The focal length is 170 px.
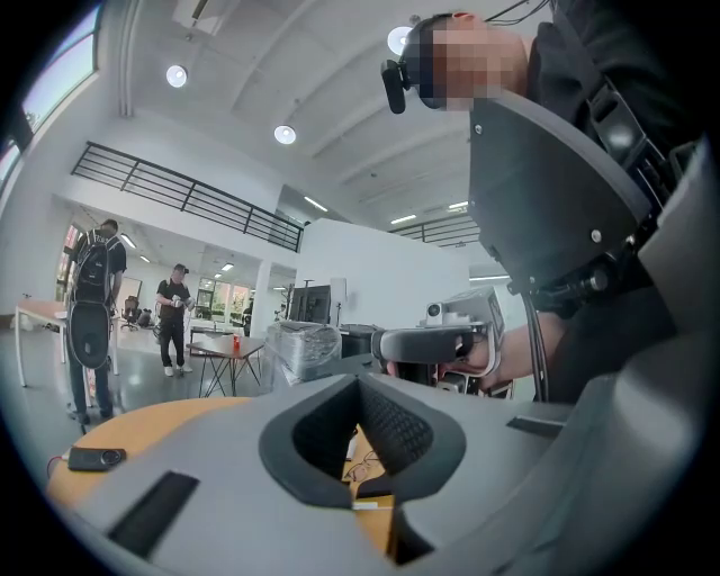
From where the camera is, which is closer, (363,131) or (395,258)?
(395,258)

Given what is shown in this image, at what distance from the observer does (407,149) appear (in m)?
4.96

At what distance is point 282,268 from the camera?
17.728 feet

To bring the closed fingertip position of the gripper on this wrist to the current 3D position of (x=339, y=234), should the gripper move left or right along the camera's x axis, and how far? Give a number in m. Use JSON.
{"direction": "left", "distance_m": 0.559}

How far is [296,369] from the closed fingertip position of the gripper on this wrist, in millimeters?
1663

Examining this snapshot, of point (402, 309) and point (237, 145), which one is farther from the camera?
point (237, 145)

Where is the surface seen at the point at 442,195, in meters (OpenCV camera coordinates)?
(3.841, -4.152, 6.857)

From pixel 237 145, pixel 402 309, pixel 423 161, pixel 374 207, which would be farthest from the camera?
pixel 374 207

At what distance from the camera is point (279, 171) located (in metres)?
5.12

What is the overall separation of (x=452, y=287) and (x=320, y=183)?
6.57 metres

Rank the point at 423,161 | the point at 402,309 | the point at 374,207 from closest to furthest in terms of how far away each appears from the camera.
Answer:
the point at 402,309
the point at 423,161
the point at 374,207

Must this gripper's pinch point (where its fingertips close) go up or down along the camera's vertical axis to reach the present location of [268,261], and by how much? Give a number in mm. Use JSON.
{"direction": "up", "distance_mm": 764}

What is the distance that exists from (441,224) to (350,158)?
14.077 feet

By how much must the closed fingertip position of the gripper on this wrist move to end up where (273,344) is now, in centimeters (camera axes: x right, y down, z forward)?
(-92.6, 59.3, 153.9)

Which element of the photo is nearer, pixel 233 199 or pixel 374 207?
pixel 233 199

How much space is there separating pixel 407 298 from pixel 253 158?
6.54 m

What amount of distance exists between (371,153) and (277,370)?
7.13 metres

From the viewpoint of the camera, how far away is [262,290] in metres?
4.67

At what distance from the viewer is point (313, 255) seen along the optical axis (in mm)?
5024

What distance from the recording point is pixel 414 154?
17.118ft

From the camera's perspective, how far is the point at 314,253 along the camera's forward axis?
4998mm

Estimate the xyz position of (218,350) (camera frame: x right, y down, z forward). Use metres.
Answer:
(-1.578, 0.740, 1.509)

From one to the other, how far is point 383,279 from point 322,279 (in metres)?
1.90

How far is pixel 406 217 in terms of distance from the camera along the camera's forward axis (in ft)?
27.37

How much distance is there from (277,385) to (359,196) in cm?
830.4

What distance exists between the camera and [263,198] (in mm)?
4912

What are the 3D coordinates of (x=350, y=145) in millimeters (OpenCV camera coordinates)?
(-335, -5093, 5171)
